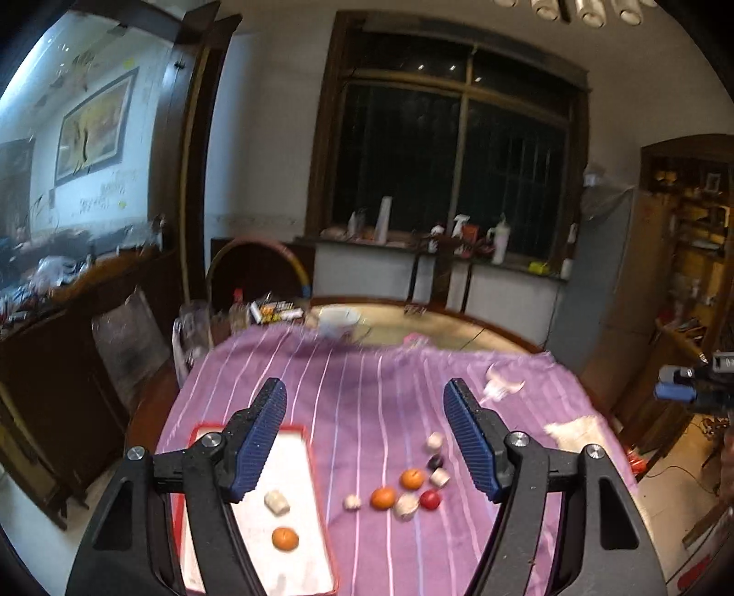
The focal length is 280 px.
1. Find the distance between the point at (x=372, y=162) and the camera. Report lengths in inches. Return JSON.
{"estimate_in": 64.8}
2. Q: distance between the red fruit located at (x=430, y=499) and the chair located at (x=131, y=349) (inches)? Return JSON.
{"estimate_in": 32.0}
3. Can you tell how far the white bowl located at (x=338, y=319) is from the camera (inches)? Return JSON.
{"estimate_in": 26.8}
